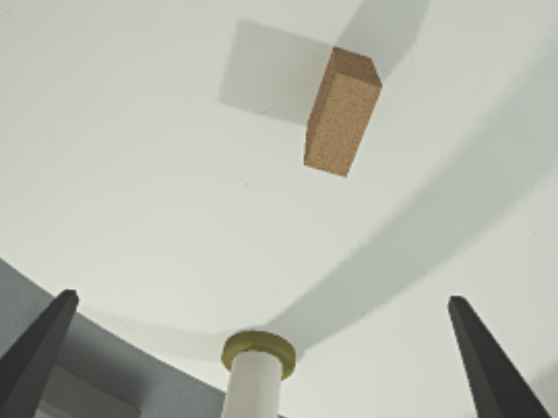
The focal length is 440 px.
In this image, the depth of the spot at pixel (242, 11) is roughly 30.7 cm.
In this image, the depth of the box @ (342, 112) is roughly 27.2 cm.
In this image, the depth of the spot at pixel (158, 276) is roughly 47.4 cm.
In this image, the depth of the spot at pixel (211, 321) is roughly 50.7 cm.
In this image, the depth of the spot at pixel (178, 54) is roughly 33.1 cm.
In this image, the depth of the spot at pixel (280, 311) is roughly 48.5 cm.
